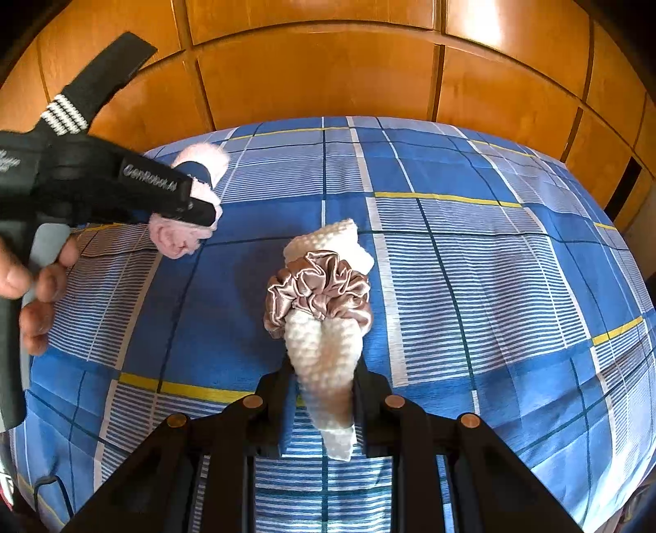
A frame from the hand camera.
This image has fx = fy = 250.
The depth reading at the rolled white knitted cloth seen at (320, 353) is 10 cm.
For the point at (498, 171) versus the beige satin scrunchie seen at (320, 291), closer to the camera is the beige satin scrunchie seen at (320, 291).
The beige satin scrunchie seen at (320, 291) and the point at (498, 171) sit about 29 cm from each other.
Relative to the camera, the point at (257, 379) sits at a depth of 12 cm.
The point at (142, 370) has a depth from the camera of 12 cm.
